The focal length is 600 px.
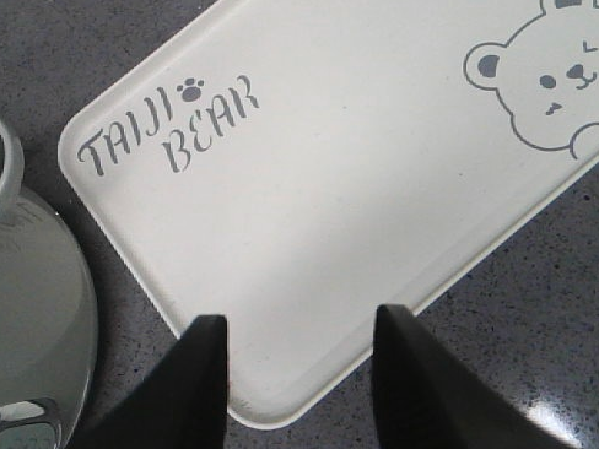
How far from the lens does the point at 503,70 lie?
40.1 centimetres

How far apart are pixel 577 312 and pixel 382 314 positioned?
0.28 metres

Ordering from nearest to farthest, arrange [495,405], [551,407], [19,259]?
[495,405], [19,259], [551,407]

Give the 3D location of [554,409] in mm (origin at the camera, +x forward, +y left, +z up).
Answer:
(348, -143, -103)

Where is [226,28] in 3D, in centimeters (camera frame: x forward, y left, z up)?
(45.0, 5.5, 14.7)

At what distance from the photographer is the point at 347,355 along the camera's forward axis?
14.60 inches

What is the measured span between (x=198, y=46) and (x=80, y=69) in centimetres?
9.9

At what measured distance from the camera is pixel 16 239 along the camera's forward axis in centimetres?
32.4

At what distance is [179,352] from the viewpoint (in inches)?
3.86

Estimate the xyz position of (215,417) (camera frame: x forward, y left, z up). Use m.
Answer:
(0.106, 0.014, -0.033)

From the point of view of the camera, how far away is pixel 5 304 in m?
0.30

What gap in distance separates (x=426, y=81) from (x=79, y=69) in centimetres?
26.8

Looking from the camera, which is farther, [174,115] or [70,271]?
[174,115]

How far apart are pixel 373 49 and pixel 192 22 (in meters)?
0.14

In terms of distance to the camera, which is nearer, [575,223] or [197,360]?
[197,360]

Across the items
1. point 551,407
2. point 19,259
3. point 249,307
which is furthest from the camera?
point 249,307

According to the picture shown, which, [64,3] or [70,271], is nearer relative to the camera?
[70,271]

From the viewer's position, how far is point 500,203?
1.242 ft

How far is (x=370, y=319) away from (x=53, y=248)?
193 mm

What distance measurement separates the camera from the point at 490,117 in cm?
39.5

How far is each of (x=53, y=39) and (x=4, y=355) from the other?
0.29m

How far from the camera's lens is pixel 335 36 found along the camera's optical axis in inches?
17.02

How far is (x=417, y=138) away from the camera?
401mm
